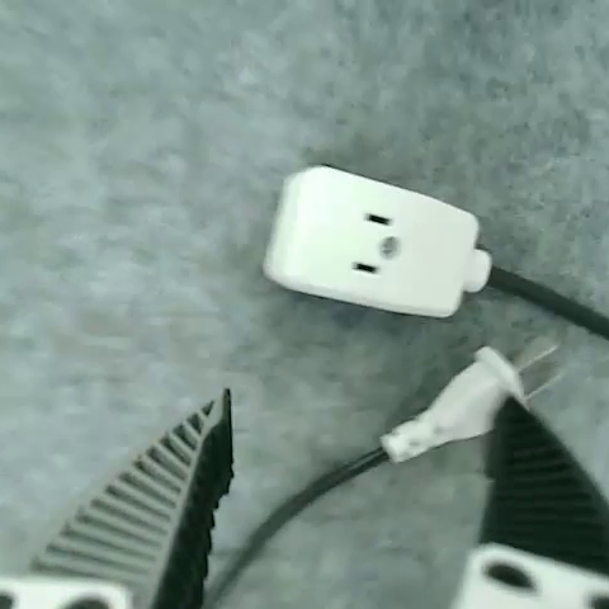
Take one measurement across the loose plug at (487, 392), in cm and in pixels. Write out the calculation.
True size: about 5.4 cm
Edge pixels: (417, 455), (547, 339)
Size in the image = sqrt((547 - 417)^2 + (455 - 339)^2) = 174 px
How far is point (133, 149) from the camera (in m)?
0.151
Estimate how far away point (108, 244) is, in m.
0.151
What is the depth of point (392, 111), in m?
0.162
